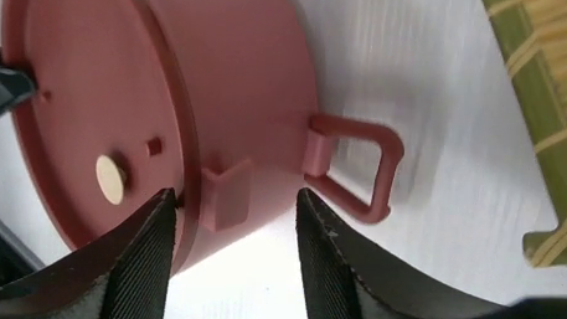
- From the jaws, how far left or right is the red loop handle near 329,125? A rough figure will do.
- Right by 34 mm.
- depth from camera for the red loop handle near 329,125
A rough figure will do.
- 177 mm.
